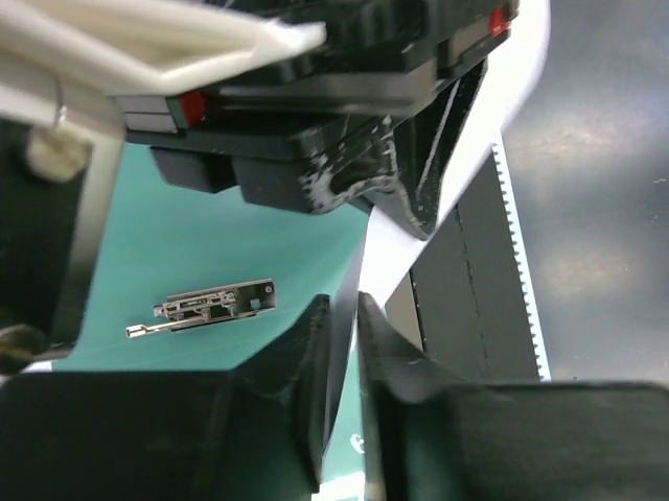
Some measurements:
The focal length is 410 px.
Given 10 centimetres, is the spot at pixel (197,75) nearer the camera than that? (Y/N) Y.
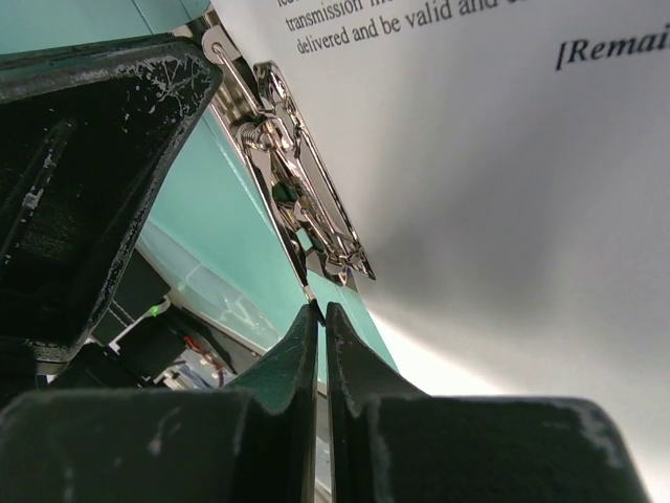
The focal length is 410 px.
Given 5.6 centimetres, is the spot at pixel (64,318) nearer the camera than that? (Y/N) N.
